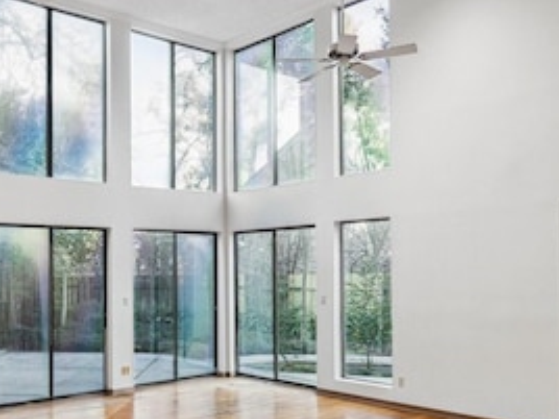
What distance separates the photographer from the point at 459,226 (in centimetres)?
769

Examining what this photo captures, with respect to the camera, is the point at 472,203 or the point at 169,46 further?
the point at 169,46

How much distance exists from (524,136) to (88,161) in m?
5.19

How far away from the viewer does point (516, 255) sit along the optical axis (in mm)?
7233

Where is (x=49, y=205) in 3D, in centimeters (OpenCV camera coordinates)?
(-294, -6, 806)

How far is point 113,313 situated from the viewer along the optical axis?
8611 mm

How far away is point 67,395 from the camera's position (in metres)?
8.08

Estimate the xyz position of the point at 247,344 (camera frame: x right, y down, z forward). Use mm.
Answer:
(-535, 2146, 10268)

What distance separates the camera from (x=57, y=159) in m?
8.30

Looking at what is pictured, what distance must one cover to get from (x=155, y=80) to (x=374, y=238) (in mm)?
3975

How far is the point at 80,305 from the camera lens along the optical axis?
8.36 meters

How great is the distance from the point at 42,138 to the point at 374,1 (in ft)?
14.9

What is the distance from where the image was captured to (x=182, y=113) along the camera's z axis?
33.4 ft

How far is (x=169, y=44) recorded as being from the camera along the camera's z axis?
33.1ft

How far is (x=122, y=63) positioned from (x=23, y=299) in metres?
3.50

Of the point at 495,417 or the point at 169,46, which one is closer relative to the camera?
the point at 495,417

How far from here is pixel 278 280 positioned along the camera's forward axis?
9973mm

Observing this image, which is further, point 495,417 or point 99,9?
point 99,9

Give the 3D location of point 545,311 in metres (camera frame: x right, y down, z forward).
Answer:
(2.55, 1.04, 6.93)

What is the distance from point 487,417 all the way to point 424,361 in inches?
36.2

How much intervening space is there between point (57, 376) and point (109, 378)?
759 mm
